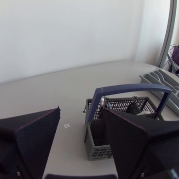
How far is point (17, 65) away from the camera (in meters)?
0.511

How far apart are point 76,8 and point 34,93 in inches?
19.86

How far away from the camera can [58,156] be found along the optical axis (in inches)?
11.13

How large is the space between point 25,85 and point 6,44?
0.243 m

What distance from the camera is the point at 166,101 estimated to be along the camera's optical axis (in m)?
0.270

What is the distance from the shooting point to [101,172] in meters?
0.255

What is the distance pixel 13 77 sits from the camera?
53.5 cm

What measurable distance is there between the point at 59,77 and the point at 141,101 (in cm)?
44.2

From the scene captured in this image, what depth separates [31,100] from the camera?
449mm

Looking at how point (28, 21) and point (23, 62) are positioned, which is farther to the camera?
point (23, 62)

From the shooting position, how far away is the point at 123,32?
767 mm

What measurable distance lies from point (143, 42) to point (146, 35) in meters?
0.093

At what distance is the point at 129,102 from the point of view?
35.7 cm

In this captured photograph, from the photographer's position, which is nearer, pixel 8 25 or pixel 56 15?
pixel 8 25

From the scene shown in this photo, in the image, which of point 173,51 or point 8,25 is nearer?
point 8,25

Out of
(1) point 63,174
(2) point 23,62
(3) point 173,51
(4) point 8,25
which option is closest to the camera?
(1) point 63,174

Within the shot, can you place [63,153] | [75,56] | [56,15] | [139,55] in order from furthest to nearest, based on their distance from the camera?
[139,55], [75,56], [56,15], [63,153]

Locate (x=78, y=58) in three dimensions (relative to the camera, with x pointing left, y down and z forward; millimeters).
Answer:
(68, -196, 703)

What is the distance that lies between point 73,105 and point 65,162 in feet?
0.782

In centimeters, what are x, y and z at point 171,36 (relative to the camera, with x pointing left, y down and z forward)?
(-73.4, -44.1, 71.6)

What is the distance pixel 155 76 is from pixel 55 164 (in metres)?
0.724

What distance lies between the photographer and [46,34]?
20.02 inches

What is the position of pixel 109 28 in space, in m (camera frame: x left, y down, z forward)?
(-0.146, -0.415, 0.687)
